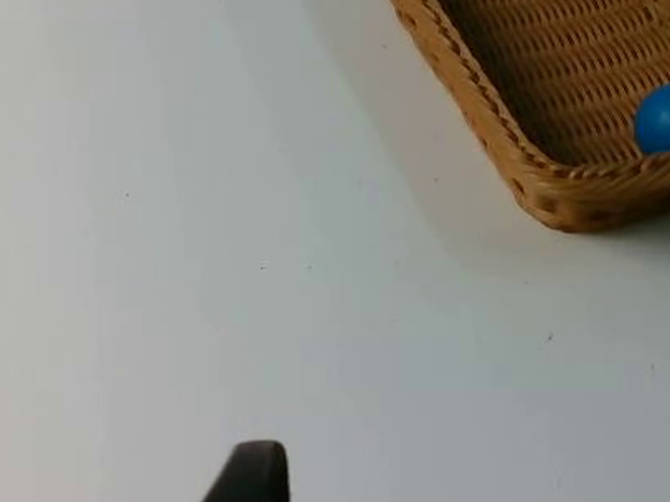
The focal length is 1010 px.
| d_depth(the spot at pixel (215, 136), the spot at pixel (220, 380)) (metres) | 0.10 |
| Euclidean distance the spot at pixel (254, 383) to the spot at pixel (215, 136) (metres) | 0.16 |
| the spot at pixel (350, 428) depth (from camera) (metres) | 0.44 |
